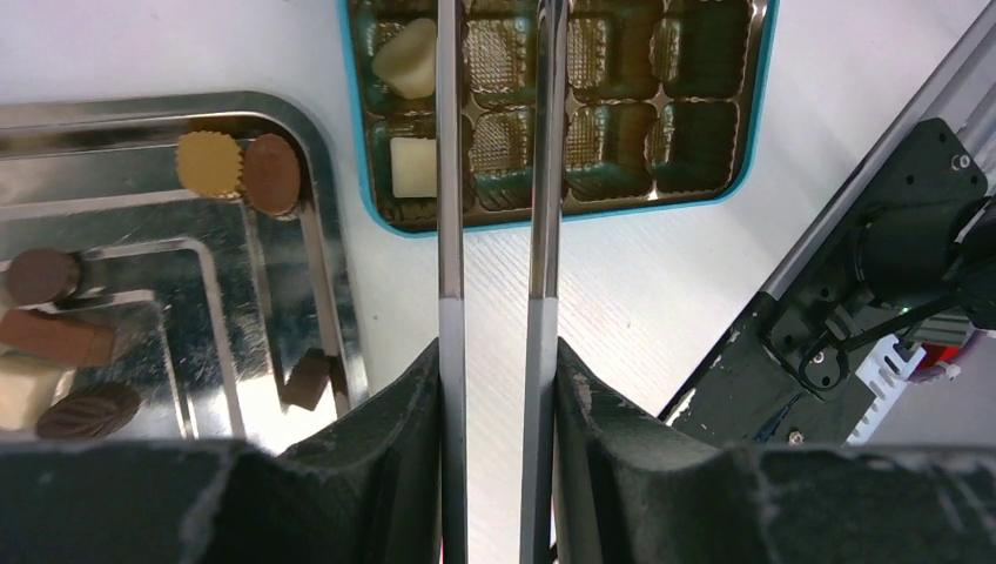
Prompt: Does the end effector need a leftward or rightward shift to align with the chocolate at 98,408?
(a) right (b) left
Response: b

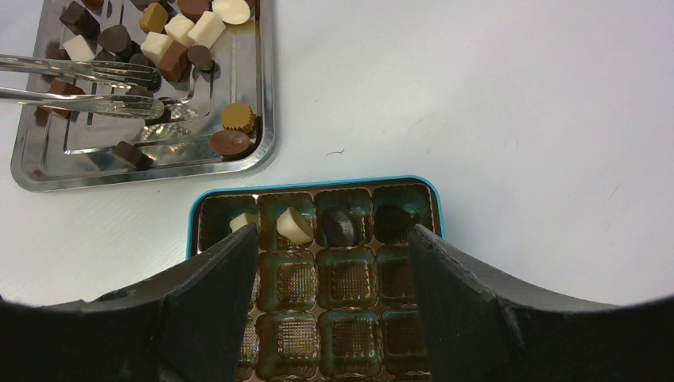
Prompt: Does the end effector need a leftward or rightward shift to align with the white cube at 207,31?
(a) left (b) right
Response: a

